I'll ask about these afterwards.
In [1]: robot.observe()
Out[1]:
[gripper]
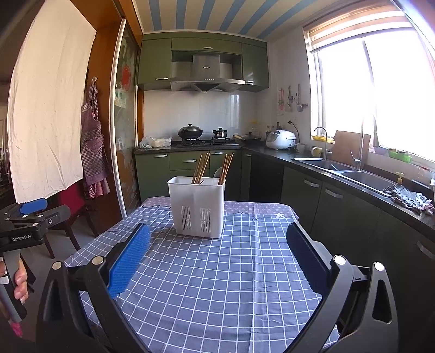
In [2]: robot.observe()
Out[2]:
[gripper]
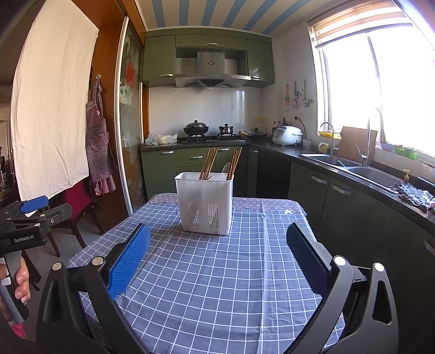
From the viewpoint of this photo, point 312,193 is 3.0 feet away.
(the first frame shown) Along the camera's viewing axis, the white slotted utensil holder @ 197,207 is 1.4 feet out.
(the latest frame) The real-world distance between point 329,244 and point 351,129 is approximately 3.2 feet.
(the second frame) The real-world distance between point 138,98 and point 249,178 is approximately 5.6 feet.
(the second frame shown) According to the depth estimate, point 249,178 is 6.7 feet from the camera.
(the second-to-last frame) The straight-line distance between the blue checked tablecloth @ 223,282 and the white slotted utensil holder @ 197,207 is 0.6 feet.
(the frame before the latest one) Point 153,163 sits 6.0 feet from the camera.
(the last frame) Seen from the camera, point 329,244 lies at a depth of 2.5 feet.
